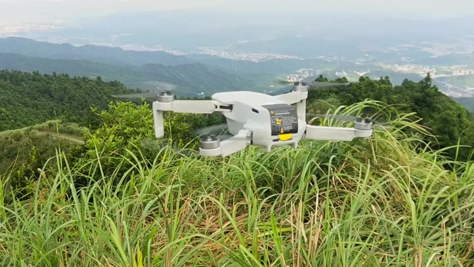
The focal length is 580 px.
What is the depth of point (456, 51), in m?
0.901
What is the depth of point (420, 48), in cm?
92.5
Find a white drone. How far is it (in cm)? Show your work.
Position in the image: (257, 119)
Edge pixels: (154, 114), (370, 125)
Size in the image = sqrt((370 - 154)^2 + (125 - 114)^2) = 216 px
Physical size: about 19.8 cm
Depth = focal length * physical size / size in the image = 580 * 19.8 / 216 = 53.2 cm
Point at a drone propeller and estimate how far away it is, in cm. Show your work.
Position in the image: (341, 118)
Edge pixels: (306, 114), (383, 123)
Size in the image = sqrt((383 - 306)^2 + (123 - 114)^2) = 78 px
Physical size: about 9.4 cm
Depth = focal length * physical size / size in the image = 580 * 9.4 / 78 = 69.9 cm
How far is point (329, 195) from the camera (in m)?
0.612
